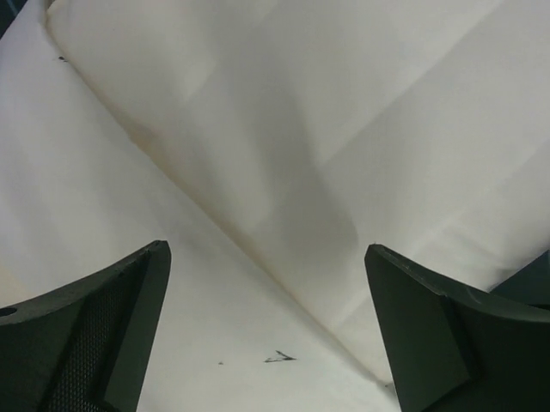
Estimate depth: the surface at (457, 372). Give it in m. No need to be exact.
0.08 m
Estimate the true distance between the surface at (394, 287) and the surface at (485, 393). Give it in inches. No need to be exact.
2 in
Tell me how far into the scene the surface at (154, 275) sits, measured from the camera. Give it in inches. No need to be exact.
5 in
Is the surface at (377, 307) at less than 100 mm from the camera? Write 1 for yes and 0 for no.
0
